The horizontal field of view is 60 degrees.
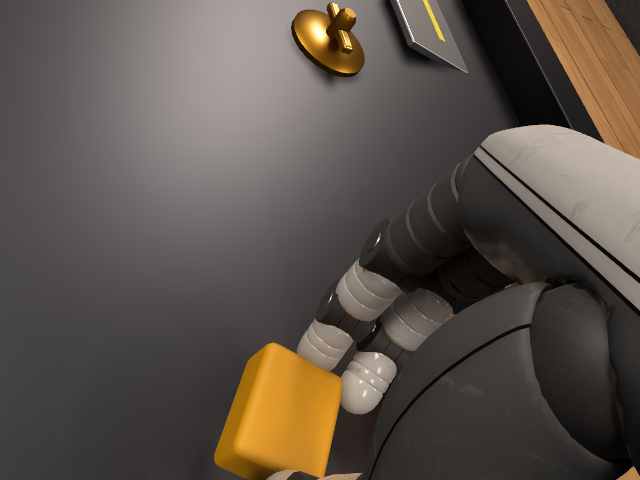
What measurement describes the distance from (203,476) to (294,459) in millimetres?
56

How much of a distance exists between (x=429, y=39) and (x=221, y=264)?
35.1 cm

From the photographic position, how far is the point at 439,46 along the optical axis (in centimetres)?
54.7

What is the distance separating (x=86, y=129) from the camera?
30.0 cm

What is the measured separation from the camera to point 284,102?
0.40 metres

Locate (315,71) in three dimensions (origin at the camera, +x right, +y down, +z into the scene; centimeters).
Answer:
(-0.4, -13.1, 43.4)

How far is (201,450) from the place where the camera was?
25.0 cm

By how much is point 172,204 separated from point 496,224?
0.689 ft

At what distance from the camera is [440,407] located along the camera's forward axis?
0.346ft

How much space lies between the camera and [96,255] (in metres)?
0.27

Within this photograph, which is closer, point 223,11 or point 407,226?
point 407,226

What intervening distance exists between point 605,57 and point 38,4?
13.689ft

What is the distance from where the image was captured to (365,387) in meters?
0.24

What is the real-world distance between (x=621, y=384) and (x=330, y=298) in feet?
0.52

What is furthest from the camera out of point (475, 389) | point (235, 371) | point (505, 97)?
point (505, 97)

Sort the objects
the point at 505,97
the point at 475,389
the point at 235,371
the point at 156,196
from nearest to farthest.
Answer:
1. the point at 475,389
2. the point at 235,371
3. the point at 156,196
4. the point at 505,97

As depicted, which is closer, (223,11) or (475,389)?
(475,389)

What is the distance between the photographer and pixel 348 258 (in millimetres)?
355

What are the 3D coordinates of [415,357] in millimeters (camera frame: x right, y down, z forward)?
(20, 25, 118)

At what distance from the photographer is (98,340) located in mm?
250

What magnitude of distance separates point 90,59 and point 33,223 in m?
0.12

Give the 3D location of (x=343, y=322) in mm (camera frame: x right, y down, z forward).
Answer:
(10, 34, 233)

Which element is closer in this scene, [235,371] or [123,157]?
[235,371]
